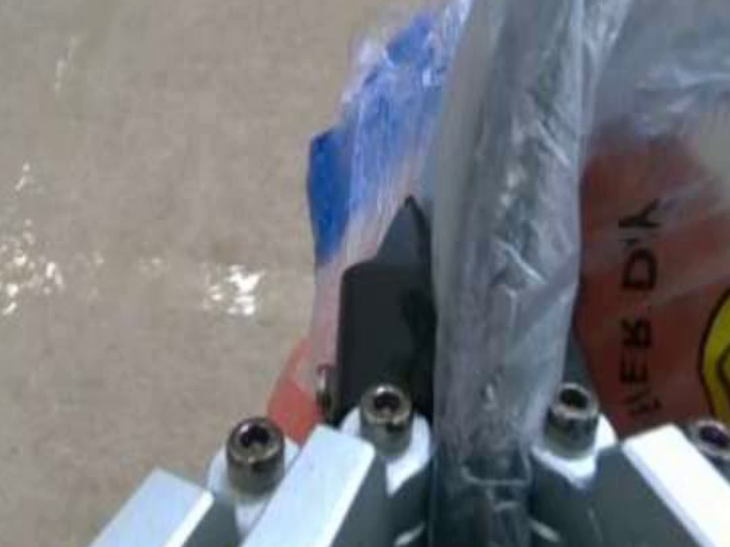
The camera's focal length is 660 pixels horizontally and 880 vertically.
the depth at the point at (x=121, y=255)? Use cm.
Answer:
Roughly 59.3 centimeters
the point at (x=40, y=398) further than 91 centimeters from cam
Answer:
No
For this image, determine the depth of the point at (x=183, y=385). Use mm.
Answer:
Roughly 538 millimeters
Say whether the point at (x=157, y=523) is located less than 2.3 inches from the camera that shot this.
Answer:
No
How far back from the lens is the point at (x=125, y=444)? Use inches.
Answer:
Roughly 20.0 inches
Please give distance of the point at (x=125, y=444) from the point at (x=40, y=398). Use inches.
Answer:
Roughly 3.0 inches
